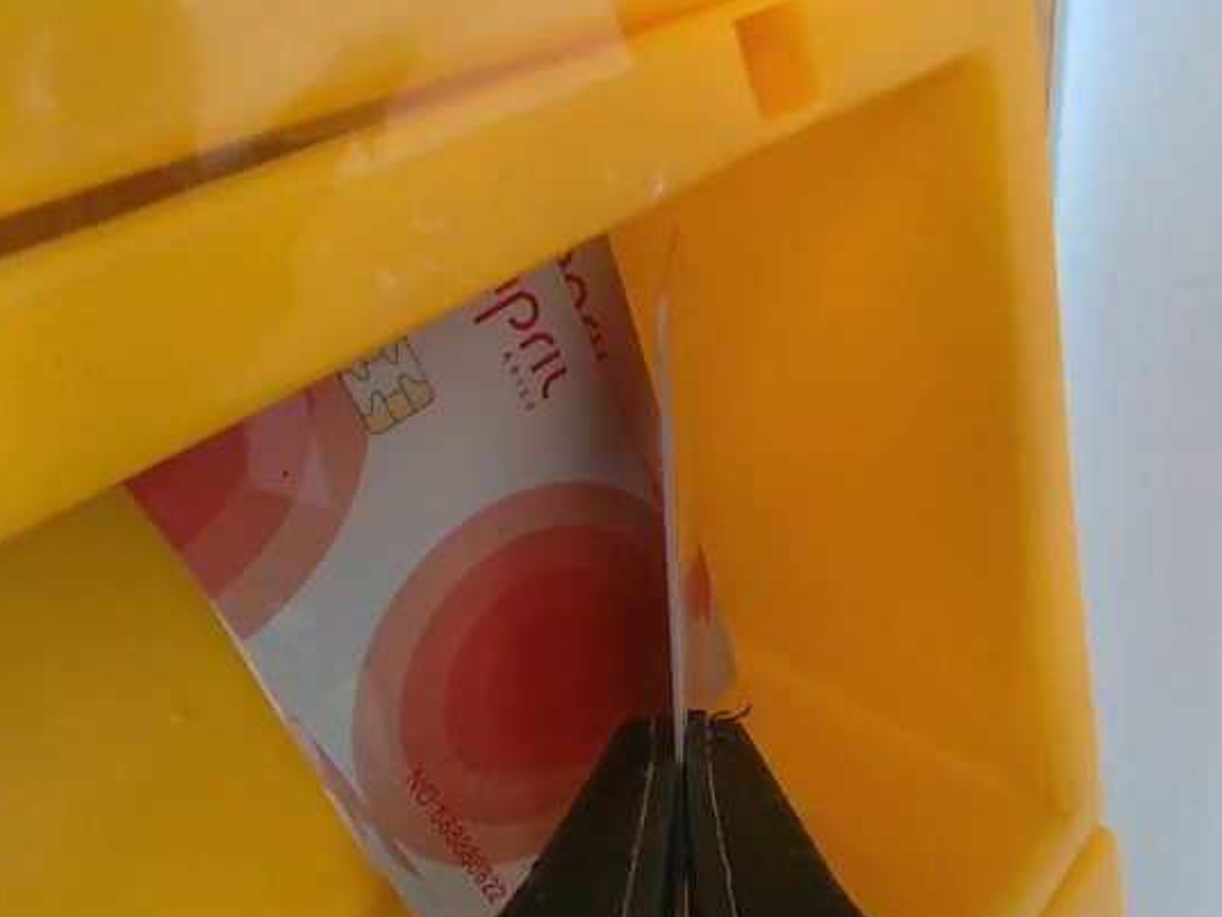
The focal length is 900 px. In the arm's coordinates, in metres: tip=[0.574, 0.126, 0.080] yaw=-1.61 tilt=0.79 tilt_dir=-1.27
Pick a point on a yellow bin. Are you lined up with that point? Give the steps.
Yellow bin: at (795, 124)
Going straight down, the gripper lands at: (536, 679)
Offset right in the picture ~ -0.008 m (as if seen from straight overhead; perspective puts the point's pixel right of the landing spot)
Offset up in the picture ~ 0.063 m
Picture right, in the arm's axes = (cos(yaw), sin(yaw)) = (cos(-1.61), sin(-1.61)) = (-0.039, -0.999)
Picture up, in the arm's axes = (-sin(yaw), cos(yaw)) = (0.999, -0.039)
Move = offset right * picture right + offset up * picture up = -0.008 * (-0.039, -0.999) + 0.063 * (0.999, -0.039) = (0.063, 0.006) m
Goal = tip + move = (0.574, 0.126) + (0.063, 0.006) = (0.637, 0.132) m
Length of the move = sqrt(0.063**2 + 0.006**2) = 0.063 m
Lined up (within 0.02 m)? 0.063 >= 0.02, so no
